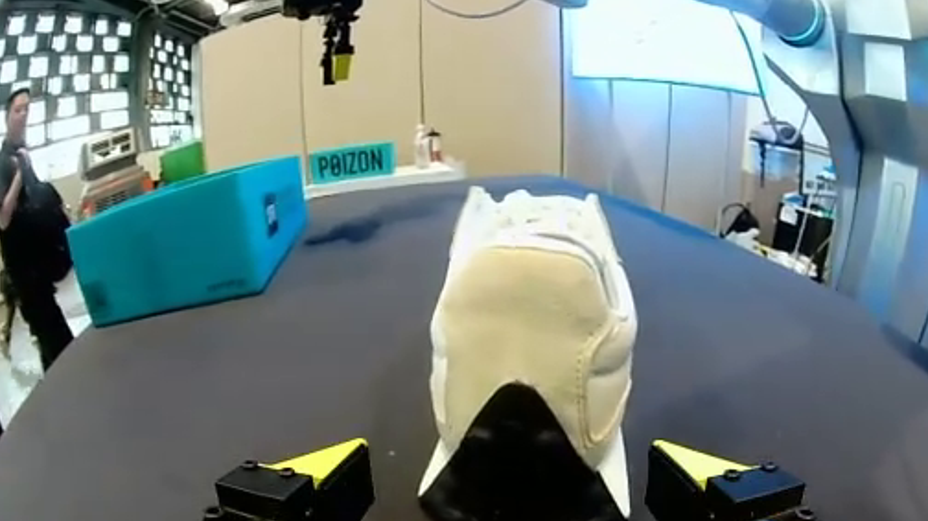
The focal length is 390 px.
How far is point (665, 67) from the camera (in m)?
1.631
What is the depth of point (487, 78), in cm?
197.0
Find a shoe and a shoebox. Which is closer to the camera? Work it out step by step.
Shoe: at (534, 310), depth ≈ 10.9 cm
Shoebox: at (203, 240), depth ≈ 32.6 cm
Compare the depths: 10.9 < 32.6
Closer to the camera: shoe
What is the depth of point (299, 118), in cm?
196.2
